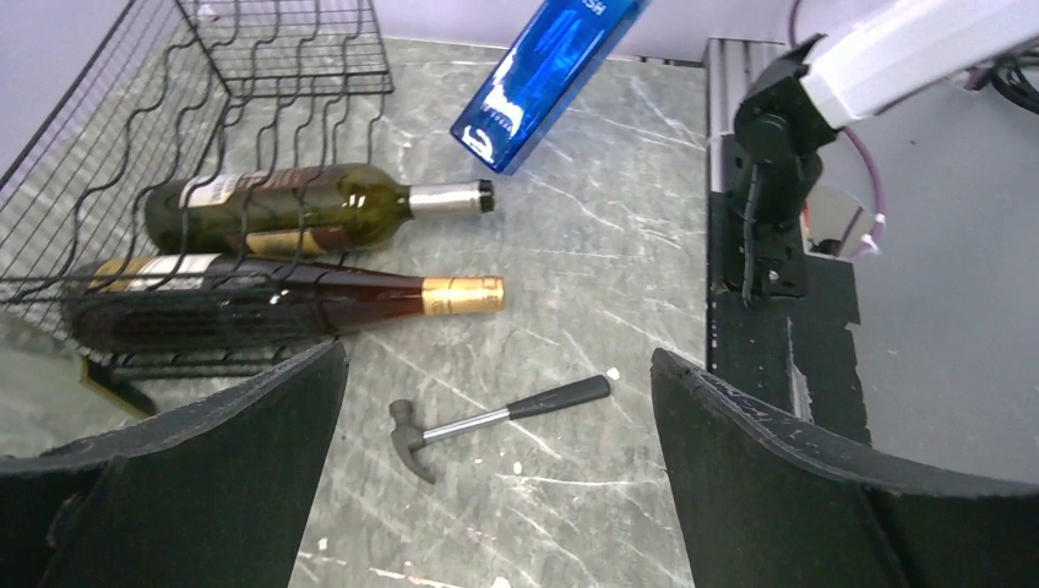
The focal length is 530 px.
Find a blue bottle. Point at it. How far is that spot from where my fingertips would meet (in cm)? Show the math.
Where the fingertips would meet: pixel (496, 359), depth ≈ 14.9 cm
Blue bottle: pixel (575, 30), depth ≈ 39.8 cm
Forward = object depth - fingertip depth = 39.8 - 14.9 = 24.9 cm
Right of the fingertips ≈ 4.9 cm
Down from the fingertips ≈ -21.9 cm
Straight-line distance = √(forward² + right² + down²) = √(24.9² + 4.9² + (-21.9)²) = 33.5 cm
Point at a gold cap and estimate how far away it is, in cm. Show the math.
Position in the image: (452, 294)
Edges: (423, 296), (504, 294)
Size in pixels = √((504 - 423)² + (296 - 294)²) = 81 px
Actual size ≈ 6.2 cm
Distance = focal length · actual size / size in pixels = 530 · 6.2 / 81 = 40.6 cm
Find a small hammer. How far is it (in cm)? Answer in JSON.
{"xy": [586, 391], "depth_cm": 40.5}
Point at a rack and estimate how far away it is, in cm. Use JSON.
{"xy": [226, 85], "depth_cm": 62.2}
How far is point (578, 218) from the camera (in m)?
0.513
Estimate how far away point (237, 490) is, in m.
0.093
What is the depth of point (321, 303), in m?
0.397
